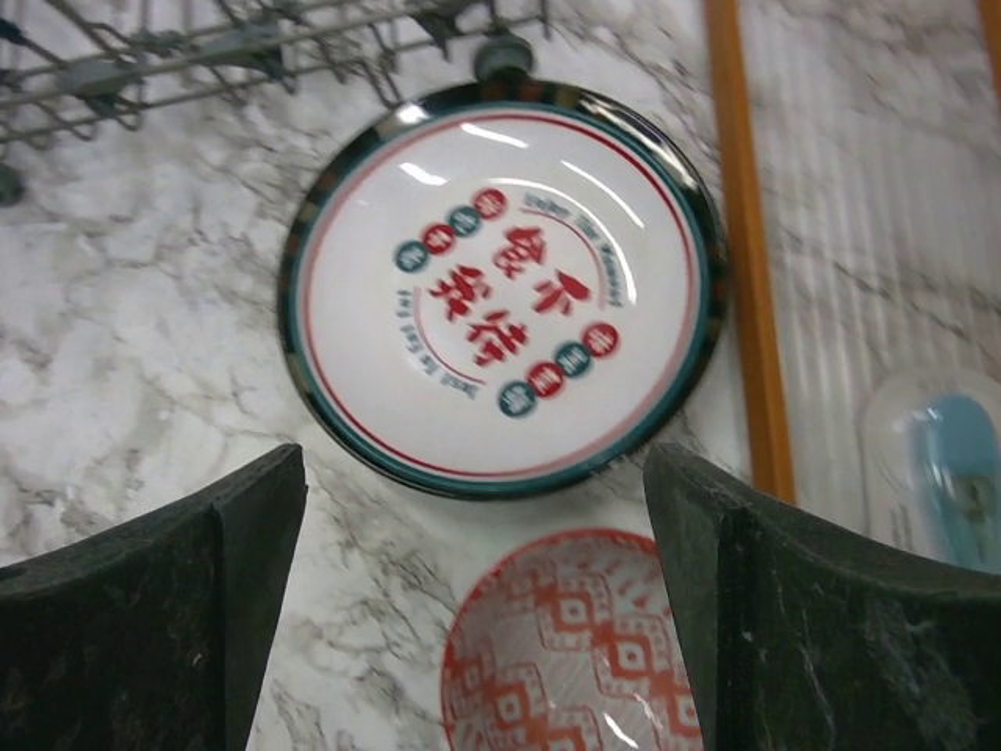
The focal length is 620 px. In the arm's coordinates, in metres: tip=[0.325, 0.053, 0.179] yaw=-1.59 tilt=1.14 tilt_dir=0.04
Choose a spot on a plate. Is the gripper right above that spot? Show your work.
Plate: pixel (502, 288)
Going straight down, the gripper lands at: (519, 490)
Gap right in the picture: about -0.009 m
Gap up in the picture: about 0.102 m
Picture right, in the arm's axes = (cos(yaw), sin(yaw)) = (cos(-1.59), sin(-1.59)) = (-0.019, -1.000)
Picture up, in the arm's axes = (-sin(yaw), cos(yaw)) = (1.000, -0.019)
Move = gap right * picture right + gap up * picture up = -0.009 * (-0.019, -1.000) + 0.102 * (1.000, -0.019) = (0.102, 0.007) m
Target = tip + move = (0.325, 0.053) + (0.102, 0.007) = (0.427, 0.060) m
Length of the move = sqrt(0.102^2 + 0.007^2) = 0.102 m
Lined up (within 0.02 m)? 0.102 >= 0.02, so no
